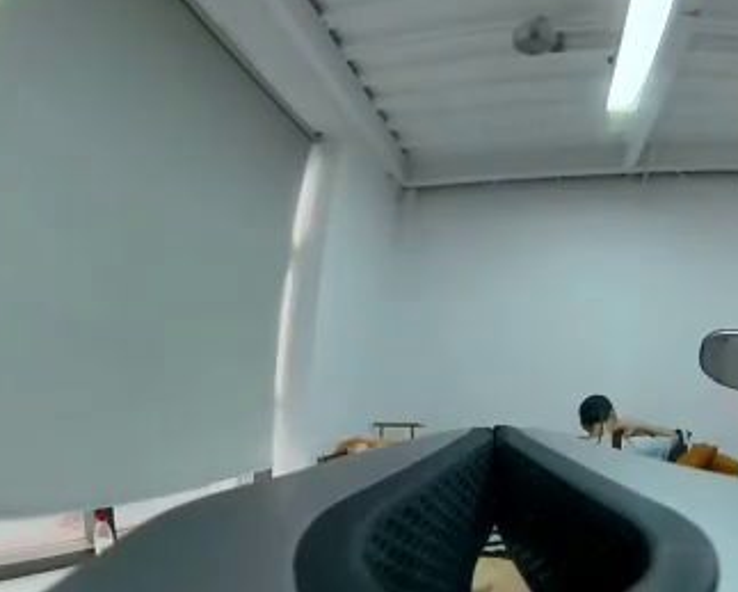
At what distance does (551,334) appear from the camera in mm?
2577

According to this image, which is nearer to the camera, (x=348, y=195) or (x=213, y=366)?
(x=213, y=366)

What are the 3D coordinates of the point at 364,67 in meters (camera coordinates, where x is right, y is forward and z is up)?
(-0.117, 2.041, 1.474)

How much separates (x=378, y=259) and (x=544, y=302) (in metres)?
1.456

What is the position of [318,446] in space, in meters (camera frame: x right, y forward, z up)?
(-0.324, 2.058, -0.877)

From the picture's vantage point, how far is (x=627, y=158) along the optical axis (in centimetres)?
211.8

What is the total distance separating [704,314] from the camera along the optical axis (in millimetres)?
1968

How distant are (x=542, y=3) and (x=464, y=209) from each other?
1965mm

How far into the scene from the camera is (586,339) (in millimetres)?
2440

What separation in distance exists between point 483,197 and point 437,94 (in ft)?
3.830

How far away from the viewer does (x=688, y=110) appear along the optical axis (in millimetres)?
1575

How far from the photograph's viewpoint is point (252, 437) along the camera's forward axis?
1.891 metres

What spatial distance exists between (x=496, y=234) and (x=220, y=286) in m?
2.247

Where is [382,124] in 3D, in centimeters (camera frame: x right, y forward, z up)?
(4.7, 257.4, 133.8)

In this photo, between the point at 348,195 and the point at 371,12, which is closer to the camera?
the point at 371,12

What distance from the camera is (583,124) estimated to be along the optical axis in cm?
211.0

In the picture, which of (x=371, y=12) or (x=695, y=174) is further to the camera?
(x=695, y=174)

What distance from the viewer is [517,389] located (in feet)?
8.678

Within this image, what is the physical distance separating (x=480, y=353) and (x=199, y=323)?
2103mm

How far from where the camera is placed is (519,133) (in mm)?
2413

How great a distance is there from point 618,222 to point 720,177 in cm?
123.3
